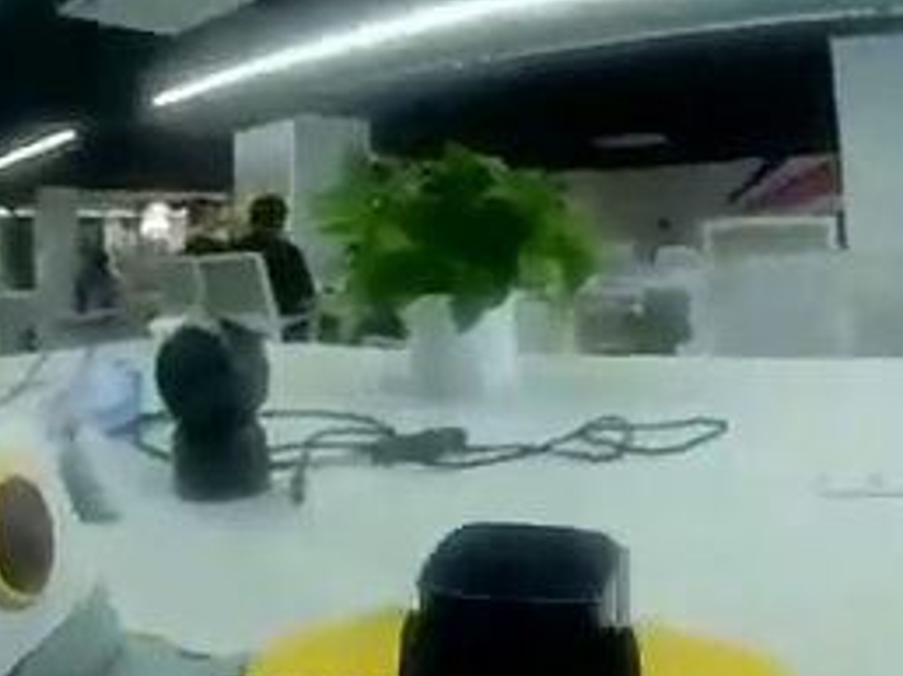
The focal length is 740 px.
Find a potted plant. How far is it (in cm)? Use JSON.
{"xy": [442, 236], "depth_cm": 86.9}
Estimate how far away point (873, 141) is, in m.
4.699
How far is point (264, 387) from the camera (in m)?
0.560
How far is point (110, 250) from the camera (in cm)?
459.4
